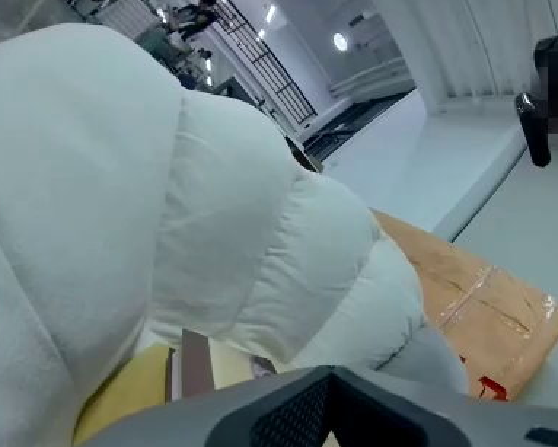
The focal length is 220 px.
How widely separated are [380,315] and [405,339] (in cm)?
8.4

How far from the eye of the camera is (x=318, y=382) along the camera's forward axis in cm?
8.0

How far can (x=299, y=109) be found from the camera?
6.564 meters

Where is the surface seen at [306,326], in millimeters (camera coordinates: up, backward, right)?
(-162, -318, 39)

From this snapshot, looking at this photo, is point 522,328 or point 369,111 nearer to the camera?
point 522,328

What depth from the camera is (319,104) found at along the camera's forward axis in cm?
651.8

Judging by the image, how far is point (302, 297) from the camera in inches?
12.31

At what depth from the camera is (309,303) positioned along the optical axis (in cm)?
31.7

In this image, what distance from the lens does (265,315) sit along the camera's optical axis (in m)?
0.299

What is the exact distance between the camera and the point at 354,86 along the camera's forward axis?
5787mm

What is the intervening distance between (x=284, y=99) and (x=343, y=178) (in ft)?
17.408

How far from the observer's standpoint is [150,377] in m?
0.139

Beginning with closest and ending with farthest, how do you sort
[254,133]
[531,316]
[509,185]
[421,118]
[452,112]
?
1. [254,133]
2. [531,316]
3. [509,185]
4. [452,112]
5. [421,118]

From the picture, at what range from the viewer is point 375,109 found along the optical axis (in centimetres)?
475.2

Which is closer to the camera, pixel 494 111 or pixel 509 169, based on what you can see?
pixel 509 169

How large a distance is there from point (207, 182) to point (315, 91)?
24.532 ft

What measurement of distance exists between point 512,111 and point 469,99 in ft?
1.634

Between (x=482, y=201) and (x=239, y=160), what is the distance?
162.5 cm

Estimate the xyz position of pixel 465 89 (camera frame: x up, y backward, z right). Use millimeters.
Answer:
(1567, -1705, 1859)

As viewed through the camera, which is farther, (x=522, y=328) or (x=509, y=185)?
(x=509, y=185)

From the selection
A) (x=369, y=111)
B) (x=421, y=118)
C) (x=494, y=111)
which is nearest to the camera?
(x=494, y=111)

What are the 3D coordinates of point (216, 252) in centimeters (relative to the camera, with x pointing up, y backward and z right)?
(-3.1, -24.3, -6.9)

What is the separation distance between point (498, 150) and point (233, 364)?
197.5 centimetres
